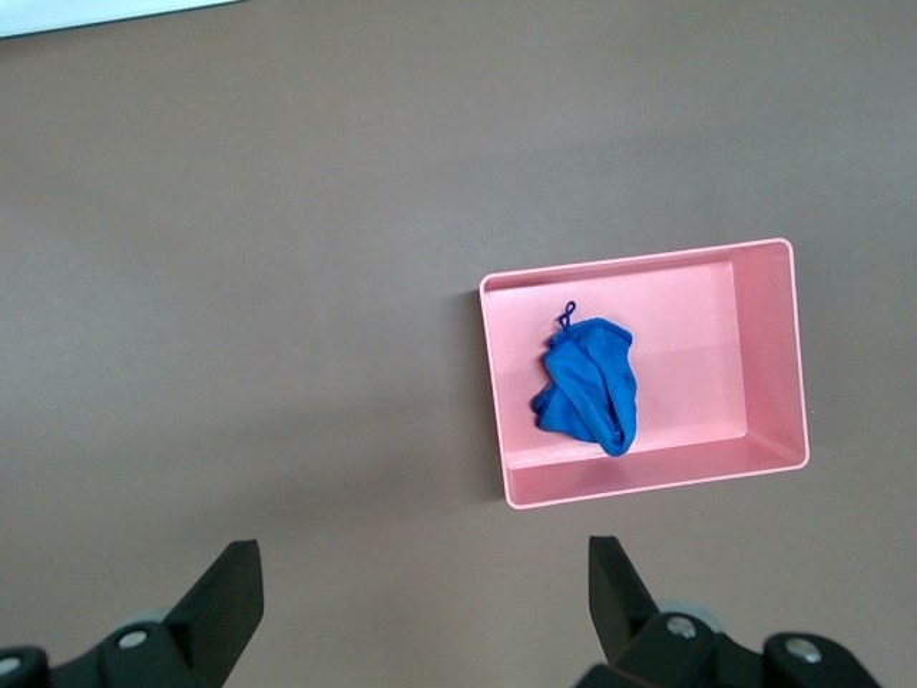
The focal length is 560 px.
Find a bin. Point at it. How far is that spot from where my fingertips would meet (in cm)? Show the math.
Where the fingertips would meet: pixel (425, 548), depth ≈ 16.4 cm
Bin: pixel (765, 359), depth ≈ 61.4 cm
Forward = object depth − fingertip depth = 61.4 − 16.4 = 45.0 cm
Right of the fingertips ≈ 34.9 cm
Down from the fingertips ≈ -4.6 cm
Total distance = √(forward² + right² + down²) = √(45.0² + 34.9² + (-4.6)²) = 57.1 cm
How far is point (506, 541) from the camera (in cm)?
66.7
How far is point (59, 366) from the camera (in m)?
0.64
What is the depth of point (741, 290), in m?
0.64
